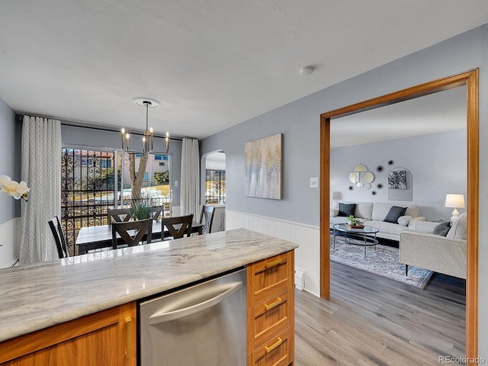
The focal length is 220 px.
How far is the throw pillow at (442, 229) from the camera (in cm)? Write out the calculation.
Opposite edges: (434, 228), (450, 228)
Real size ≈ 24.1 cm
Apparent size = 450 - 434 = 16 px
Depth = focal length * real size / apparent size = 220 * 24.1 / 16 = 331.4 cm
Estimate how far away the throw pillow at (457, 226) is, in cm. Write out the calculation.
Opposite edges: (464, 212), (464, 240)
Real size ≈ 34.6 cm
Apparent size = 240 - 212 = 28 px
Depth = focal length * real size / apparent size = 220 * 34.6 / 28 = 271.9 cm
